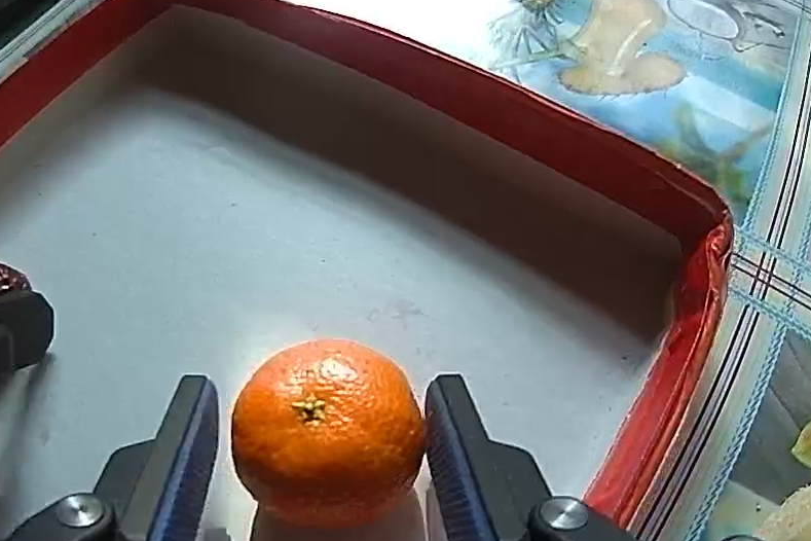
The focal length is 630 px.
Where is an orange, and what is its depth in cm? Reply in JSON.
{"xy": [327, 419], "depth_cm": 10.4}
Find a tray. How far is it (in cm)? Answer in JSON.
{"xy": [219, 173], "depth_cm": 18.1}
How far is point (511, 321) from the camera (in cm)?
14.2
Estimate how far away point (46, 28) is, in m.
0.254
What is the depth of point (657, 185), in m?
0.129
